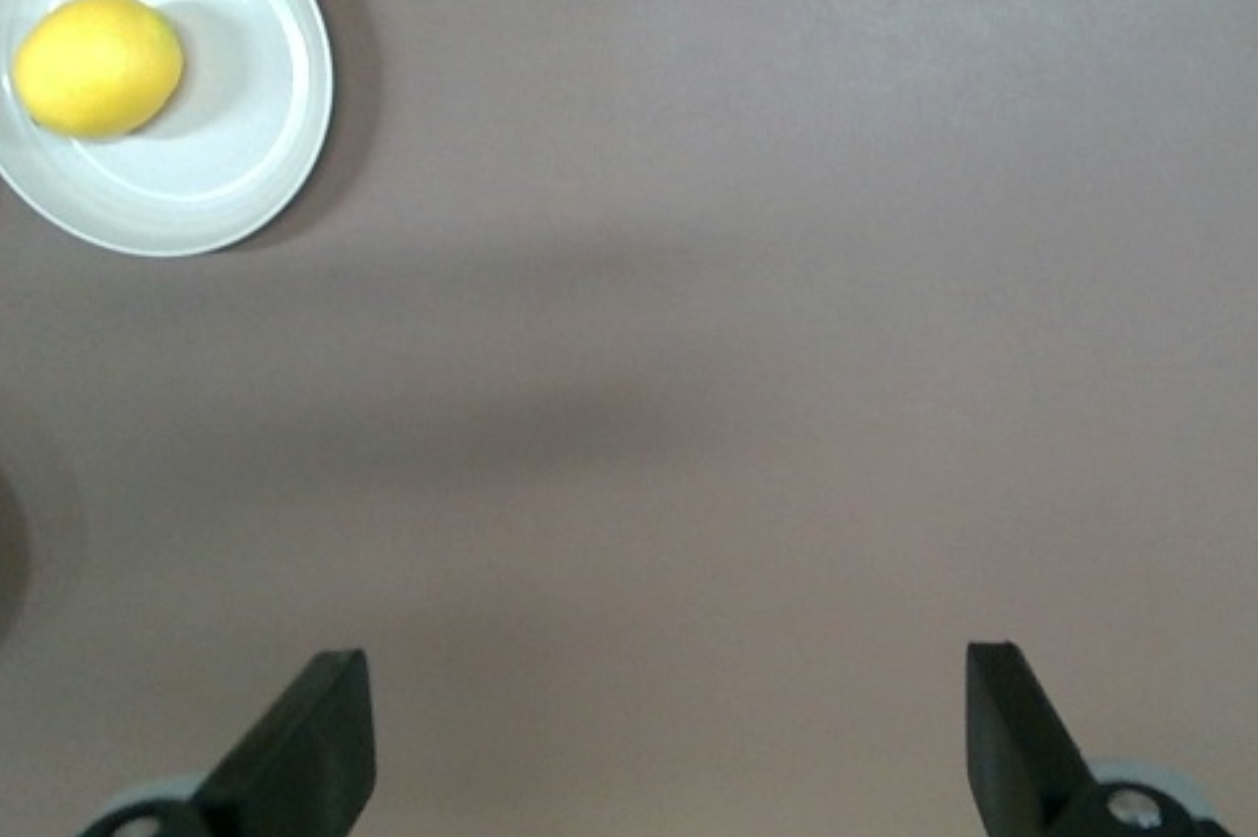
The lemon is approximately 77 millimetres in width.
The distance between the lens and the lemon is 486 millimetres.
